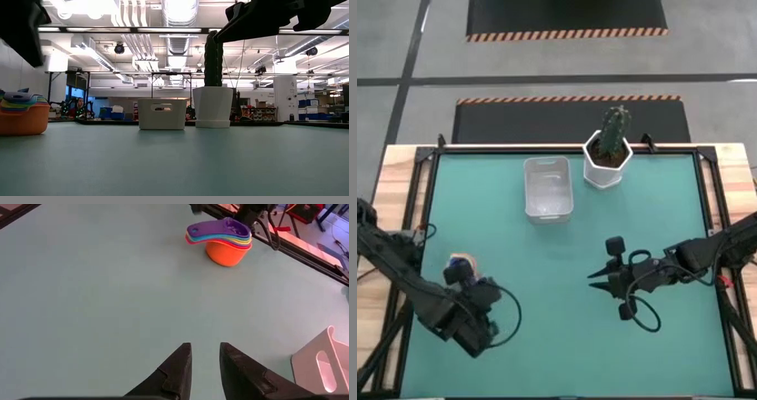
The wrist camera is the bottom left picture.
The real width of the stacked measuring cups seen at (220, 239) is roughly 10.6 centimeters.
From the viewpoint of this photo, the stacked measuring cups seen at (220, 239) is 37.6 centimeters away.
